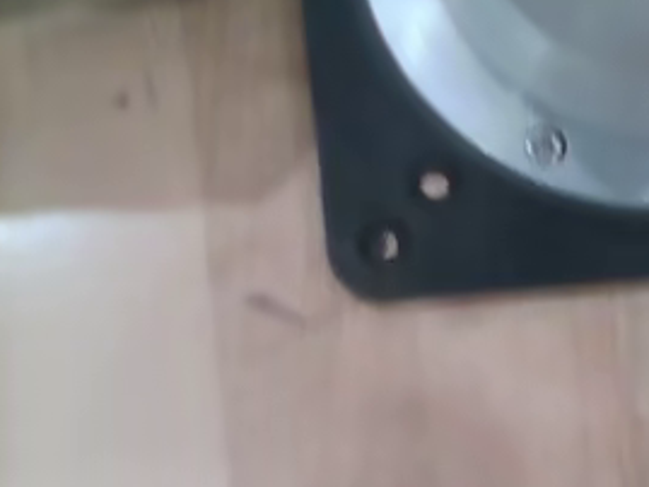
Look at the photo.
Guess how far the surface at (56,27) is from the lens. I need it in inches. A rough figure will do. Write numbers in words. thirteen inches
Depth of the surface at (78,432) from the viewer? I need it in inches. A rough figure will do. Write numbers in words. twelve inches
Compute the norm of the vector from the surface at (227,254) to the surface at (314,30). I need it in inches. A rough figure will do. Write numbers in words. two inches
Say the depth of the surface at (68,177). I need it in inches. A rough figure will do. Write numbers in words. twelve inches
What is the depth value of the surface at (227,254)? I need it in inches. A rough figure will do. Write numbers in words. twelve inches
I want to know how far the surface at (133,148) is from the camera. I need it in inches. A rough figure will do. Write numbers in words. twelve inches
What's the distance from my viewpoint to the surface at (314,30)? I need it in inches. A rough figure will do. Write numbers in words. twelve inches
